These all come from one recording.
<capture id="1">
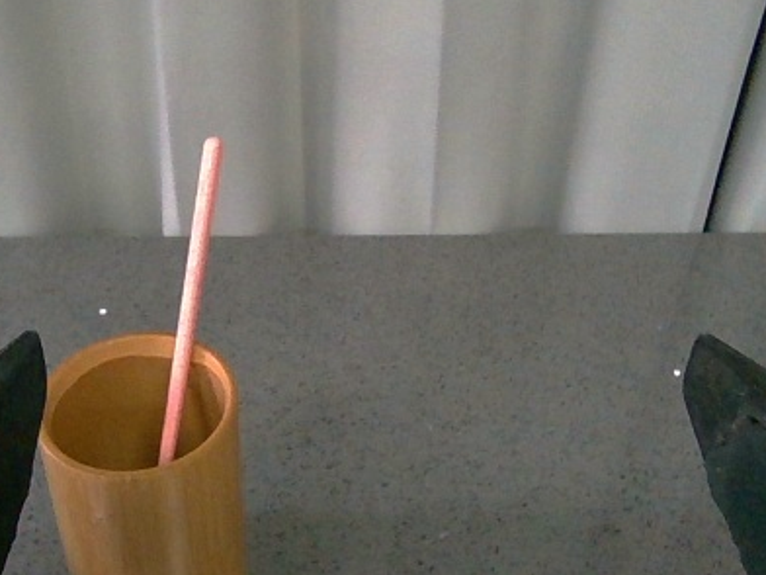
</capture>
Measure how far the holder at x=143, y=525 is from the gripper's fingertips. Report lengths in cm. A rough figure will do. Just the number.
23

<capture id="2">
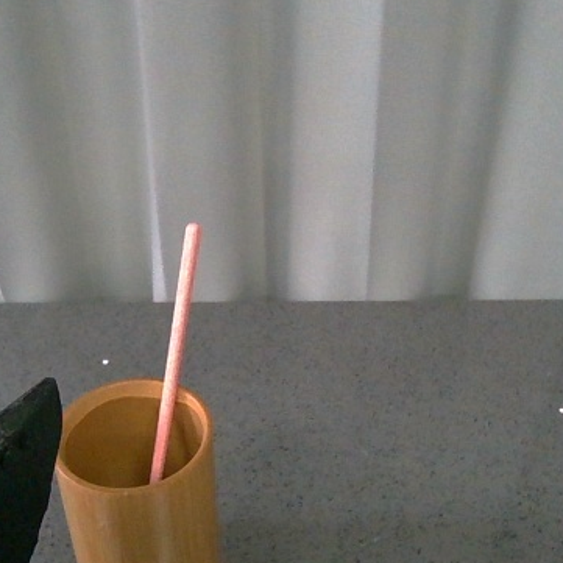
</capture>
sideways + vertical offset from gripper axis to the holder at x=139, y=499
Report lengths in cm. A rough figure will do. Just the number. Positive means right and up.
(-6, -17)

